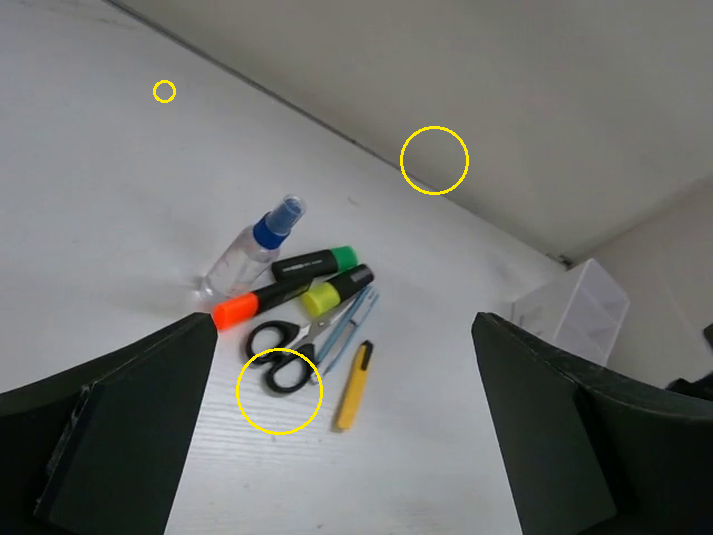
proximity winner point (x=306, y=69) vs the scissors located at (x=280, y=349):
the scissors located at (x=280, y=349)
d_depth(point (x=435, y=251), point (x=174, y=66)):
6 inches
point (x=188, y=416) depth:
5 inches
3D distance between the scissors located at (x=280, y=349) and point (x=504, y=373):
11 inches
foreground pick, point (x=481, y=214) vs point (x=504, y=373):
point (x=504, y=373)
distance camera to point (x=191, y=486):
11 inches
